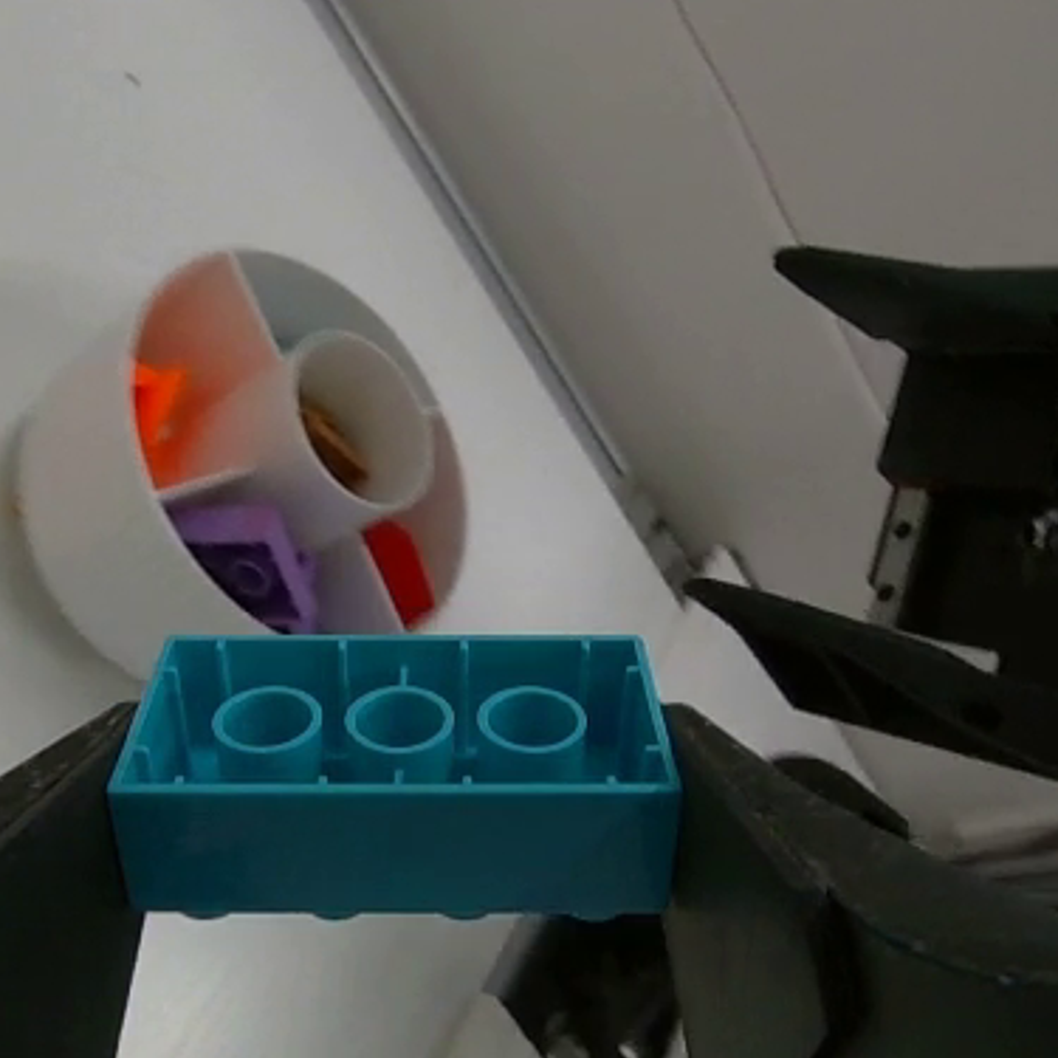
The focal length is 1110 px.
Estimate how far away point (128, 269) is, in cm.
46.4
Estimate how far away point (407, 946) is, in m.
0.47
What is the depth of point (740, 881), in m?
0.10
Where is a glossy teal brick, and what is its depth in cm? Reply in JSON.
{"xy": [300, 774], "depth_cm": 12.8}
